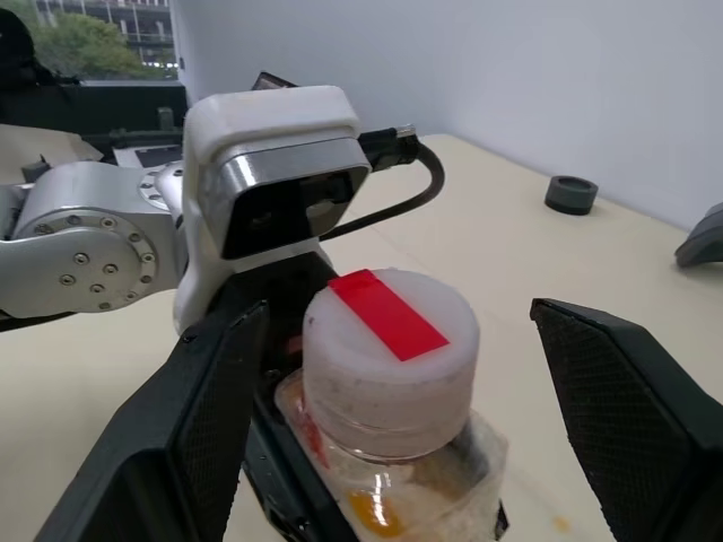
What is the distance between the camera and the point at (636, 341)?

Approximately 7.6 cm.

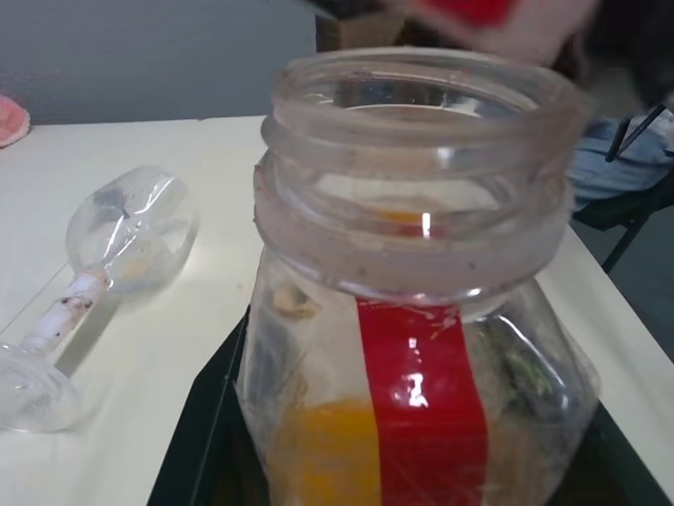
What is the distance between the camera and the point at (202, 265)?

Approximately 32.2 cm.

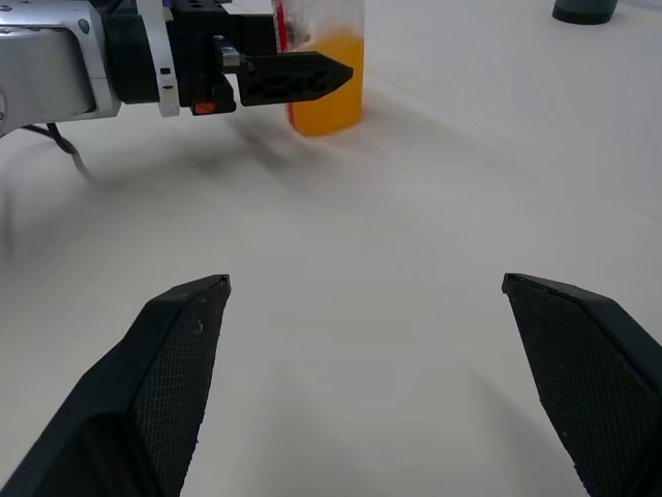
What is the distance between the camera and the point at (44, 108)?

Approximately 22.2 cm.

